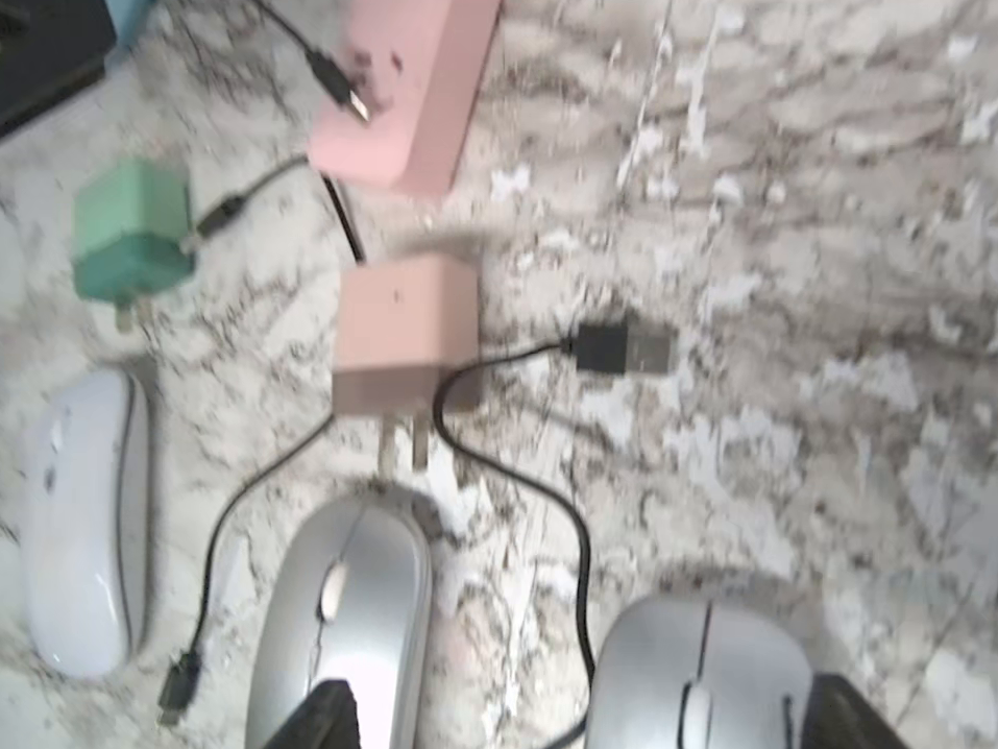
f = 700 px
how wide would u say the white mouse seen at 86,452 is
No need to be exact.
To fit around the white mouse seen at 86,452, the fingers should spread 5 centimetres.
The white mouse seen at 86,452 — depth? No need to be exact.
In this image, the depth of the white mouse seen at 86,452 is roughly 27 centimetres.
